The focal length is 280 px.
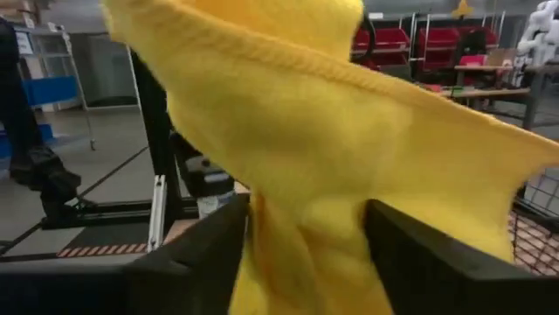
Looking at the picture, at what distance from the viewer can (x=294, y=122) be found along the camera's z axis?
0.088 metres

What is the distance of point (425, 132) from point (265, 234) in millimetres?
67

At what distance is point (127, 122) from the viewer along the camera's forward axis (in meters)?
5.194

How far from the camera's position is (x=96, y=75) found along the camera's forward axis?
4229 mm

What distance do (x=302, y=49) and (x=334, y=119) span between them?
0.023m

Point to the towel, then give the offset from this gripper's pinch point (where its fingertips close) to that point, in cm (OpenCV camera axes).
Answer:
(314, 131), offset (0.0, -2.7, -1.9)

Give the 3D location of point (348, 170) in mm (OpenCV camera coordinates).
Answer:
(23, 4, 96)

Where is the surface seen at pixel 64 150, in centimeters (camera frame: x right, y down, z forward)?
(-302.0, -12.9, 392.1)

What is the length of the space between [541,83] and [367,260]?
3.709 meters

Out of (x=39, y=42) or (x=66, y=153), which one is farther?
(x=66, y=153)

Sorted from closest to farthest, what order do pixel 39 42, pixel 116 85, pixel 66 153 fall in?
1. pixel 39 42
2. pixel 66 153
3. pixel 116 85

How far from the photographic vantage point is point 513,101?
297.9cm

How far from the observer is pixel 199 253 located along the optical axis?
6.3cm

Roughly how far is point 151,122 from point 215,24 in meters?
0.516

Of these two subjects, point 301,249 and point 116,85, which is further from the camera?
point 116,85

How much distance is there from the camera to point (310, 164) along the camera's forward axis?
95 millimetres

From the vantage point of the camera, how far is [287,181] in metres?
0.095

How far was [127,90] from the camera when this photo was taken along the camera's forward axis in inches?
181.18
